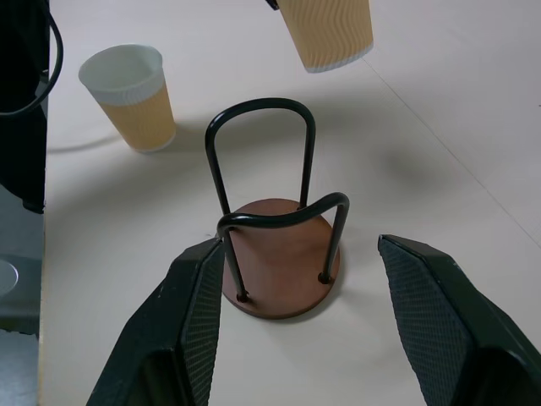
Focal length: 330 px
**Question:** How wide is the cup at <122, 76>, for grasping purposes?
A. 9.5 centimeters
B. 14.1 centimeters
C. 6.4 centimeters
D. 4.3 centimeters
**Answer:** C. 6.4 centimeters

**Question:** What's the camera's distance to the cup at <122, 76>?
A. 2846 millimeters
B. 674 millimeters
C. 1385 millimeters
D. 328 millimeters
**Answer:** D. 328 millimeters

